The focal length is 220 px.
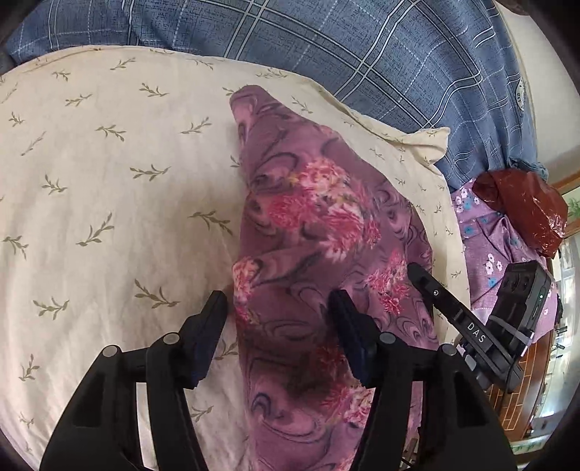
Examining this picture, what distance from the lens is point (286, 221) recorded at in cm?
10.2

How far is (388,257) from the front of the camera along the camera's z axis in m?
0.140

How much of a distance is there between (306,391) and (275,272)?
2.26 inches

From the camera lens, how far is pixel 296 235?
100 mm

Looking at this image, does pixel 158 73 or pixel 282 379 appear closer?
pixel 282 379

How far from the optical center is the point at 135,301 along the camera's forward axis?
4.05 inches

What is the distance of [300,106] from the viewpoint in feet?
0.714

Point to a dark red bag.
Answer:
(526, 207)

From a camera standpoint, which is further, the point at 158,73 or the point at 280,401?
the point at 158,73

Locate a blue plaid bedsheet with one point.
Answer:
(363, 47)

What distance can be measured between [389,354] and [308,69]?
318mm

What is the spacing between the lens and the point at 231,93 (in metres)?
0.169

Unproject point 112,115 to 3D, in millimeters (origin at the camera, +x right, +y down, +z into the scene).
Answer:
(-130, -94, 116)

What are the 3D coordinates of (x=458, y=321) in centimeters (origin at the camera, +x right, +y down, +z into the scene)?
(14.0, 6.7, 12.6)

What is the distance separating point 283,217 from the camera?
0.102 meters

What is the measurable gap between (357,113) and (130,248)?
33.1 cm

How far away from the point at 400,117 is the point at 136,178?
1.212ft

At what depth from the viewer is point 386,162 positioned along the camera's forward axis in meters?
0.273

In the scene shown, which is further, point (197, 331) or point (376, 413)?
point (197, 331)
